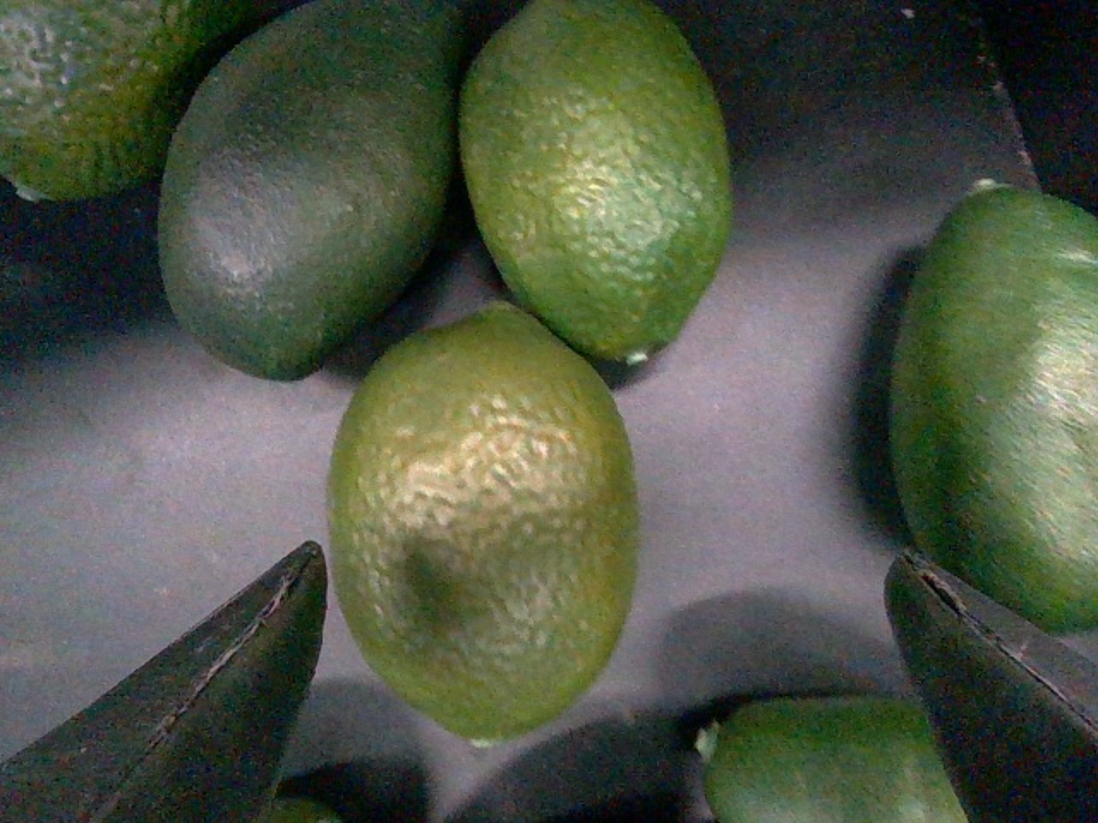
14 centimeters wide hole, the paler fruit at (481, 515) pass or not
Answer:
Yes
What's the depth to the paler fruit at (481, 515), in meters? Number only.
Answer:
0.125
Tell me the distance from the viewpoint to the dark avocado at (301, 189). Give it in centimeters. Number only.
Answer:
13.2
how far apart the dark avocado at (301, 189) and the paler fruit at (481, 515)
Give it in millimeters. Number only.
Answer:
72
